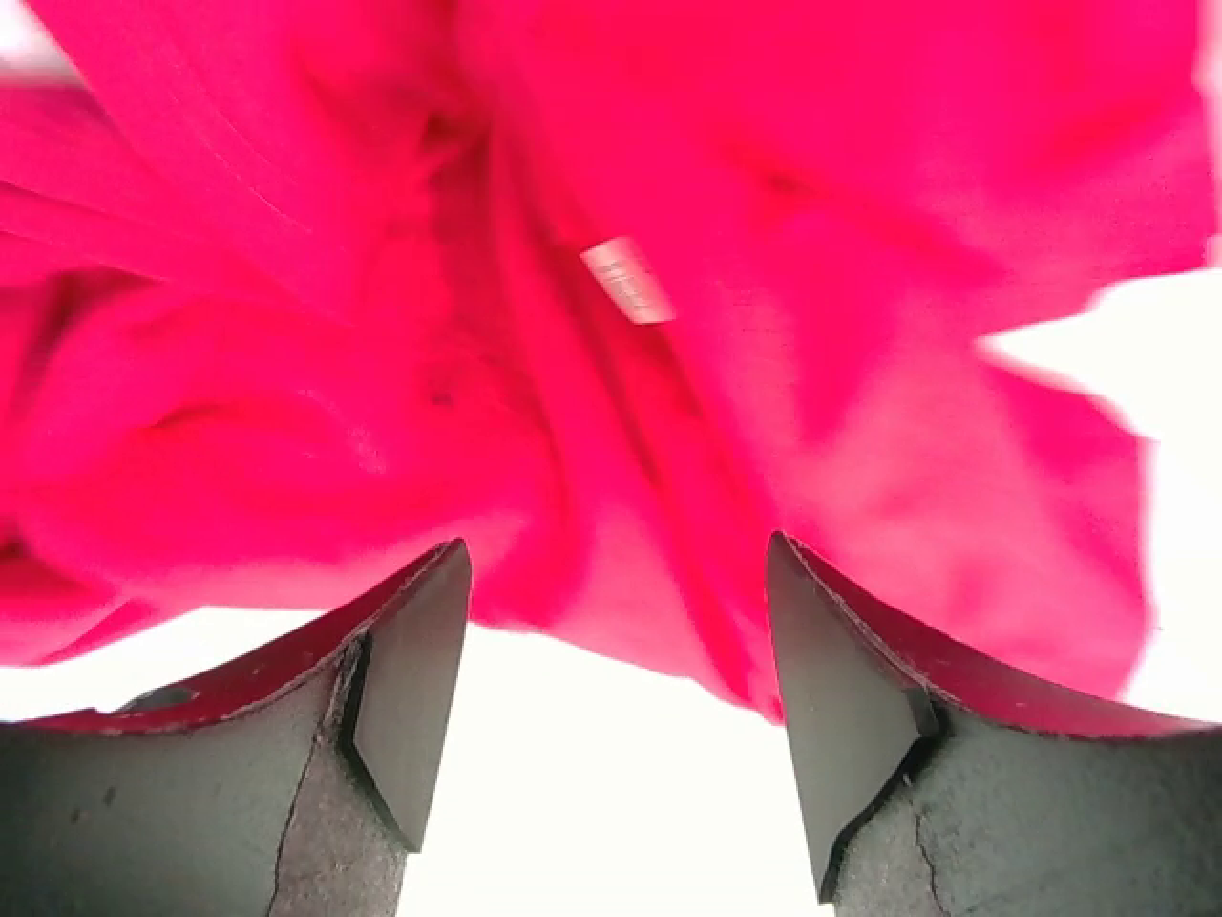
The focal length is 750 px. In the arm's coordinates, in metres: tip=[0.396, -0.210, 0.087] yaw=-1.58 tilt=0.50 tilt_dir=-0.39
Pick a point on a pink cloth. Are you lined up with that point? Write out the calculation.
Pink cloth: pixel (316, 344)
Spot straight below the gripper: (568, 438)
Error right in the picture: about -0.064 m
Error up in the picture: about 0.026 m
Picture right, in the arm's axes = (cos(yaw), sin(yaw)) = (cos(-1.58), sin(-1.58)) = (-0.009, -1.000)
Picture up, in the arm's axes = (-sin(yaw), cos(yaw)) = (1.000, -0.009)
Move = error right * picture right + error up * picture up = -0.064 * (-0.009, -1.000) + 0.026 * (1.000, -0.009) = (0.027, 0.064) m
Goal = tip + move = (0.396, -0.210) + (0.027, 0.064) = (0.423, -0.146) m
Distance to move = sqrt(0.027^2 + 0.064^2) = 0.069 m
Lined up (within 0.02 m)? 0.069 >= 0.02, so no
